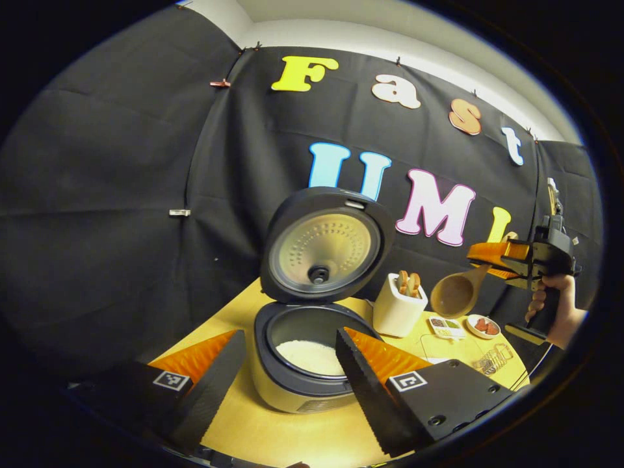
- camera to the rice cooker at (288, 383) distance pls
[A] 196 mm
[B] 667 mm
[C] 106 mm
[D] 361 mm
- A
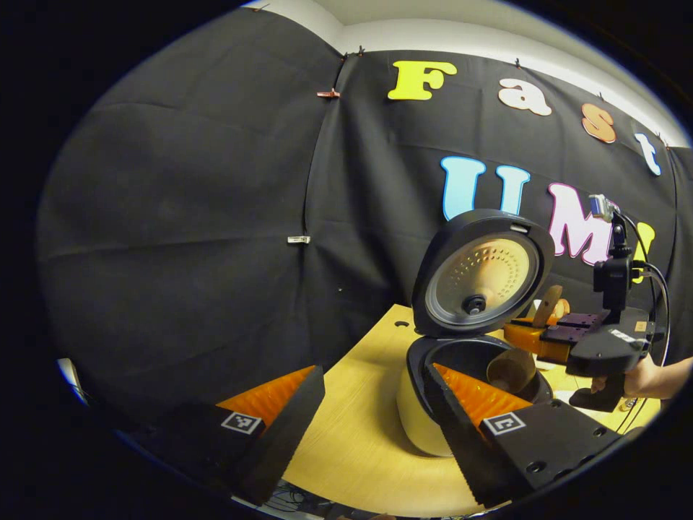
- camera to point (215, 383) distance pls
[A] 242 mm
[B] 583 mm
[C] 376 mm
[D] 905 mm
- B
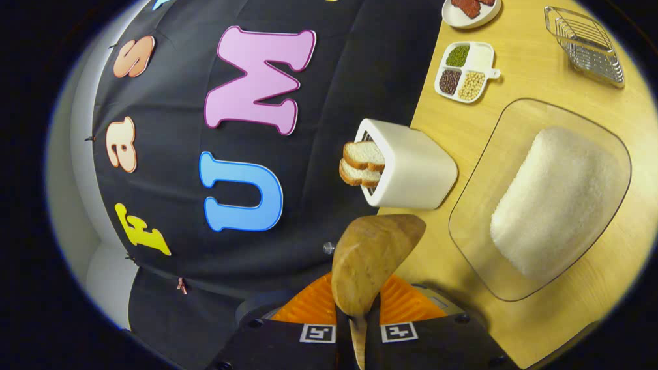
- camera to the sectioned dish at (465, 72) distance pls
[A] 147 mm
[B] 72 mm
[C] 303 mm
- C
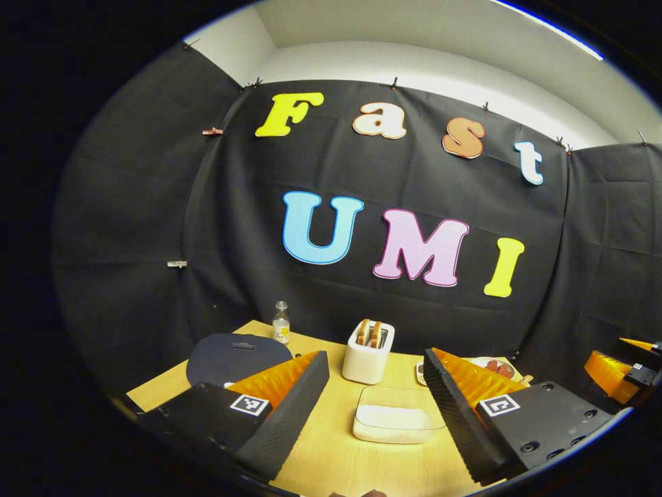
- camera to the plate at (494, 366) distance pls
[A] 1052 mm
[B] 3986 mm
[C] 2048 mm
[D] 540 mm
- D
